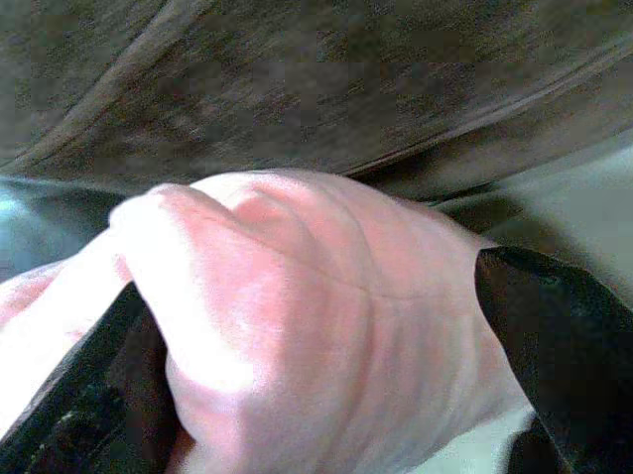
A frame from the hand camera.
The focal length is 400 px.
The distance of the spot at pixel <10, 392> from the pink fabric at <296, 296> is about 7.5cm.
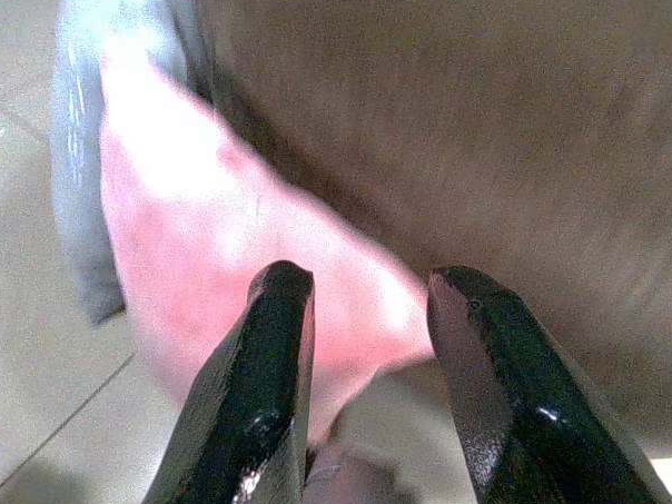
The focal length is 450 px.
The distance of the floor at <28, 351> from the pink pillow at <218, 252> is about 43.8cm.
